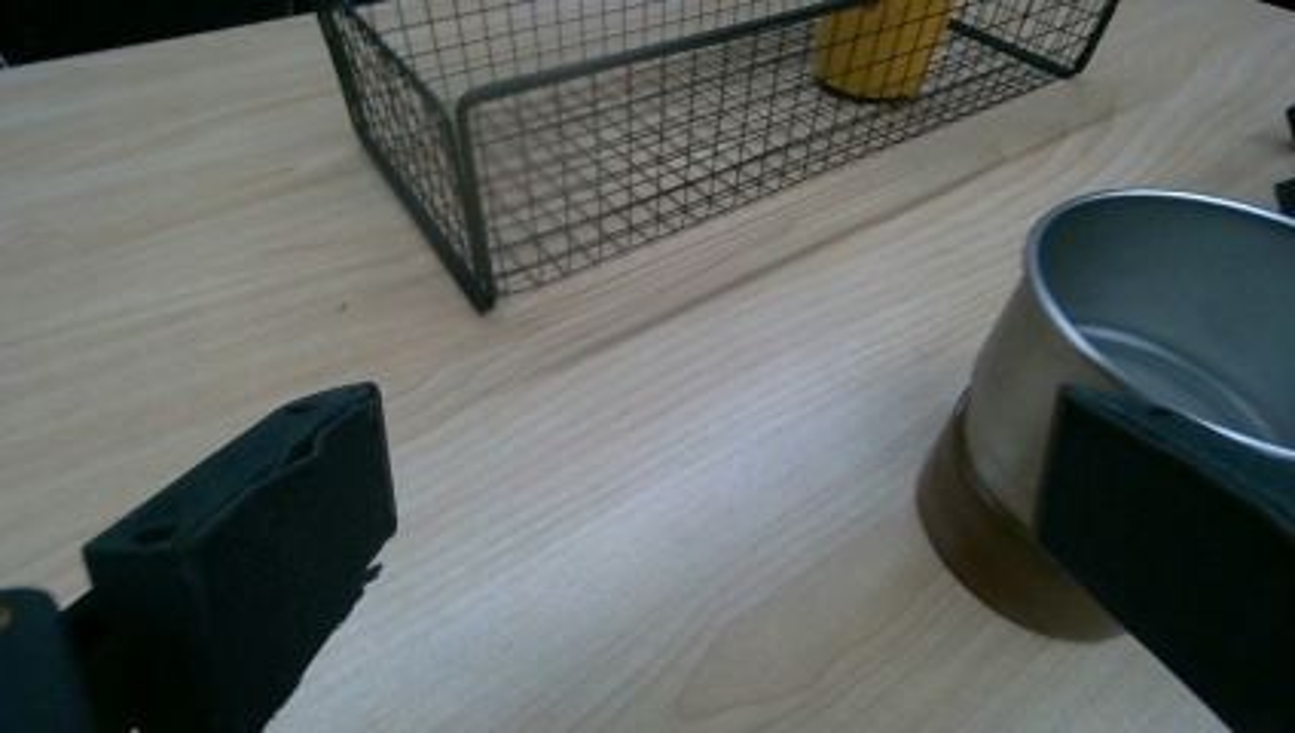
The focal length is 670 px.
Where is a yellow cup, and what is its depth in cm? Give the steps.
Position in the image: (878, 38)
Edges: (820, 50), (933, 50)
Span in the image = 933 - 820 = 113 px
Real span ≈ 5.5 cm
Distance = focal length * real span / span in the image = 670 * 5.5 / 113 = 32.6 cm
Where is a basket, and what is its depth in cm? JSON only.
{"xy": [572, 123], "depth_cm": 33.2}
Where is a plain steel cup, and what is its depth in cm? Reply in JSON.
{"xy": [1149, 313], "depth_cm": 17.1}
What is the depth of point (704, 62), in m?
0.377
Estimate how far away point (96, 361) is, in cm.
22.1
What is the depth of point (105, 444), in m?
0.200
